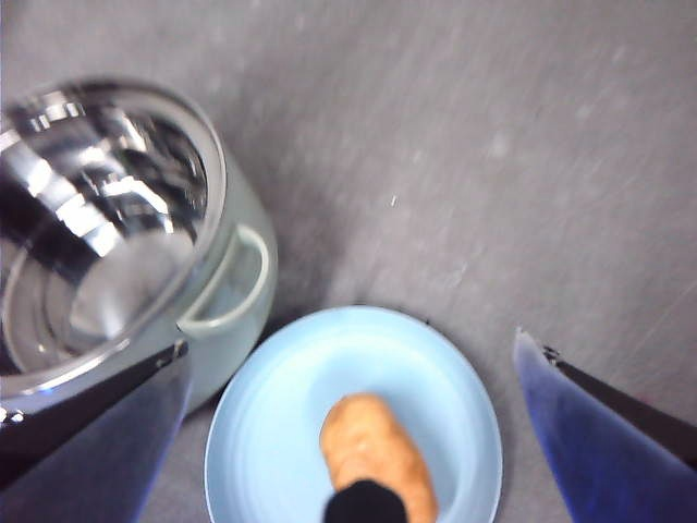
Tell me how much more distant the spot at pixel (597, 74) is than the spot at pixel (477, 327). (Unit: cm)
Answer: 10.1 cm
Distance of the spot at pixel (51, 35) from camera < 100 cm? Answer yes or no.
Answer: yes
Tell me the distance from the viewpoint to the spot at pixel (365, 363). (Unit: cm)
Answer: 37.5 cm
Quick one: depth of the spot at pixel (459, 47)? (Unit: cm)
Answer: 52.4 cm
